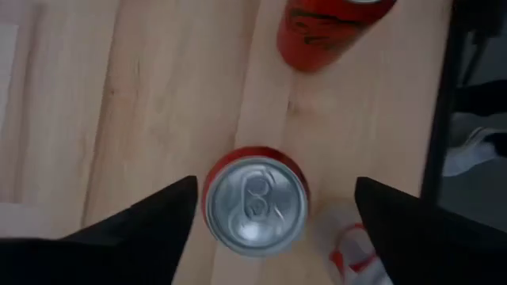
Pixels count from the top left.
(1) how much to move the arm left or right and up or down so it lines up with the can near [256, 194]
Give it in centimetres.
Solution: Move 1.0 cm left and 1.7 cm down.
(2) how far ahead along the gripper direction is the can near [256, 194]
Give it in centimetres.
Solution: The can near [256, 194] is 2.4 cm ahead.
